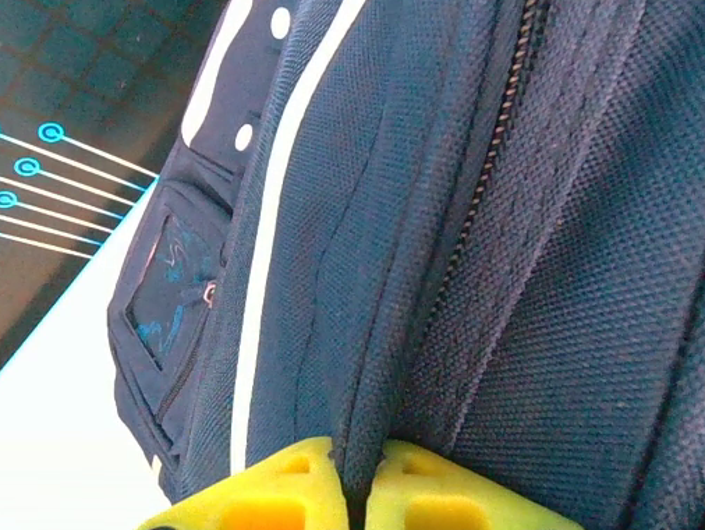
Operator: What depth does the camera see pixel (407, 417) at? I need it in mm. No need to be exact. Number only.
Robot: 83
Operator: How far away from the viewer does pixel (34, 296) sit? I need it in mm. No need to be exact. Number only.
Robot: 526
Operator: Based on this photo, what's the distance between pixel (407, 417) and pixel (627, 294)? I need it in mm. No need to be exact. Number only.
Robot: 36
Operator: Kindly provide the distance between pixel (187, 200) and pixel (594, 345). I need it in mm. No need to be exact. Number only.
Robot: 293
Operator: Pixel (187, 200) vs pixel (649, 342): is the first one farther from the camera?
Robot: Yes
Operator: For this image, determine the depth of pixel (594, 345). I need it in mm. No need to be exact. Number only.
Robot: 70
